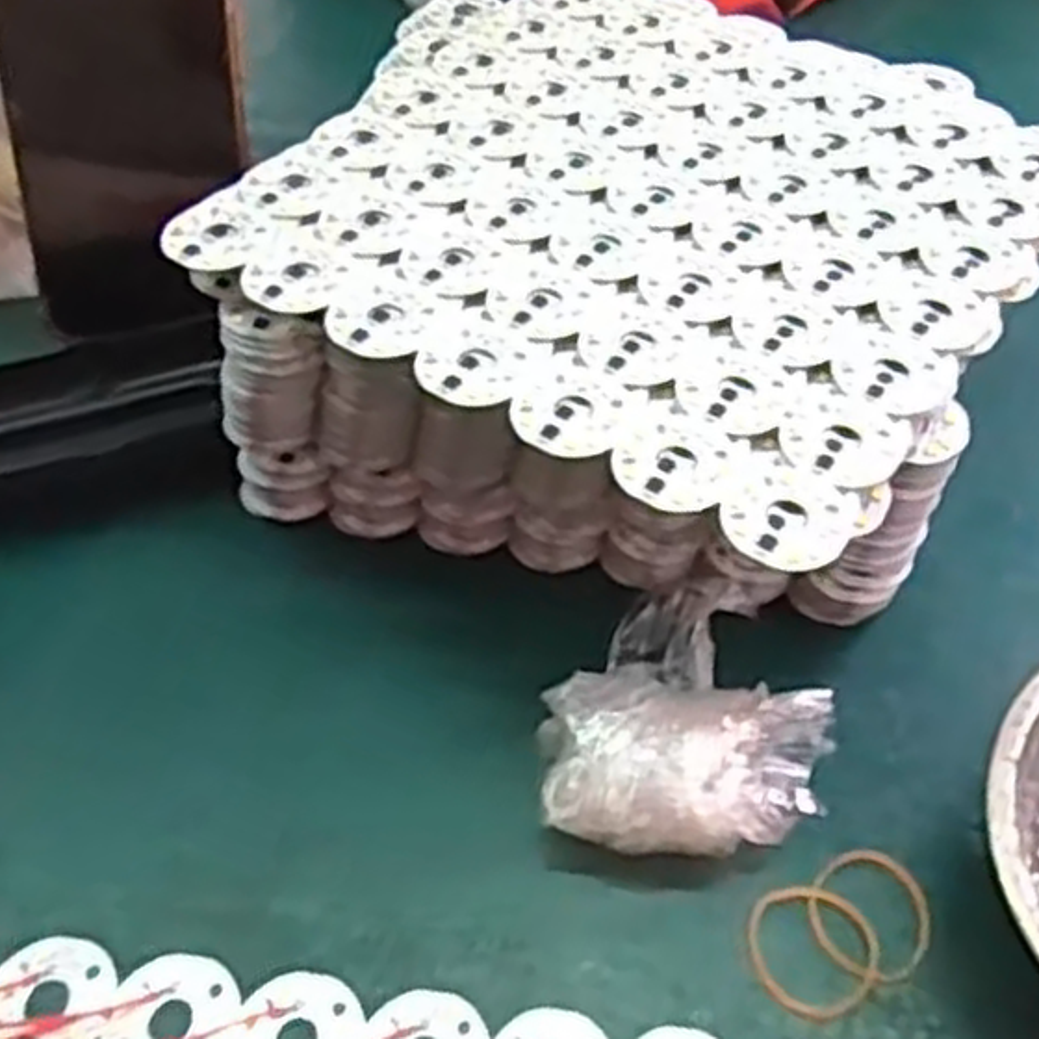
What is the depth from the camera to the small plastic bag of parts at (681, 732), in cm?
34.9
